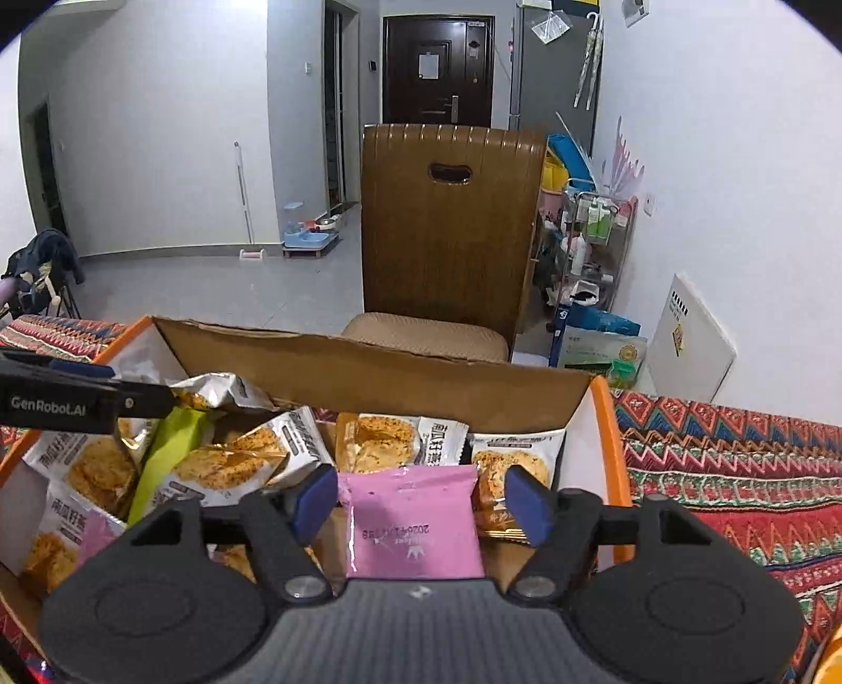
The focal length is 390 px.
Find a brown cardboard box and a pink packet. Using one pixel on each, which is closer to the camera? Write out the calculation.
Brown cardboard box: pixel (334, 373), depth ≈ 23.7 cm
Pink packet: pixel (410, 519), depth ≈ 17.1 cm
Depths: 17.1 < 23.7
Closer: pink packet
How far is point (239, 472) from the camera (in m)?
0.18
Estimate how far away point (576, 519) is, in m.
0.08
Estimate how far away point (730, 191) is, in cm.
63.1
